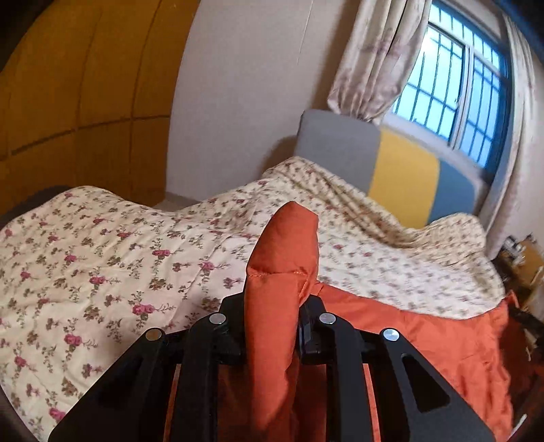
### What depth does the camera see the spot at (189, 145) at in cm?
About 131.2 cm

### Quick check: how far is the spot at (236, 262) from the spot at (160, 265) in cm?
About 12.5 cm

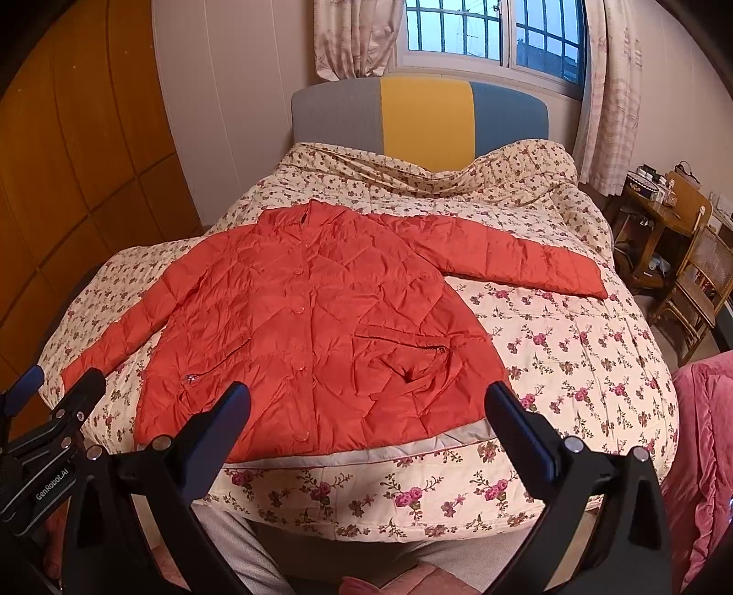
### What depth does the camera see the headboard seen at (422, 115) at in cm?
About 91.4 cm

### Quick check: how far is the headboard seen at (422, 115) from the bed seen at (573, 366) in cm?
About 103.1 cm

